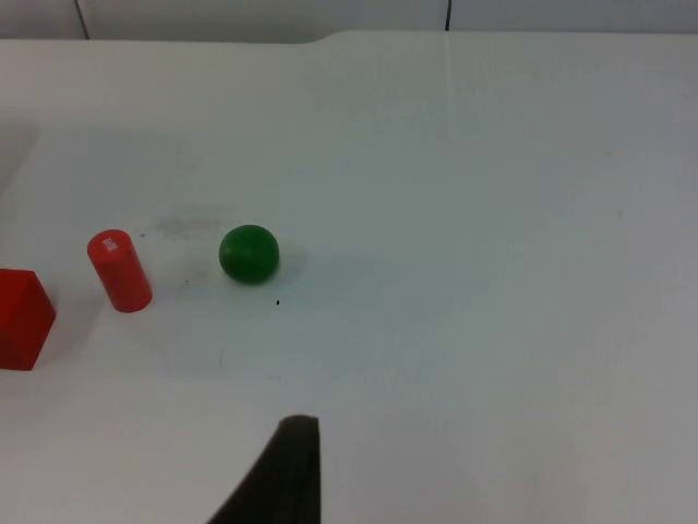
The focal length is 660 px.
Please report the distance between the lens and the red cube near [21, 318].
Answer:
~43.1 centimetres
Quick sanity check: the spot at [268, 261] more than 29 centimetres out from the camera? Write 1 for yes and 0 for no.
Answer:
1
What's the camera depth reading for the upright red cylinder near [119, 271]?
Answer:
~44.6 centimetres
What's the depth of the green ball near [248, 252] in this frame?
Answer:
~47.5 centimetres
What's the depth of the spot at [644, 386] in this frame?
Answer:
~44.3 centimetres
Estimate depth: the spot at [420, 472].
Answer:
~40.3 centimetres
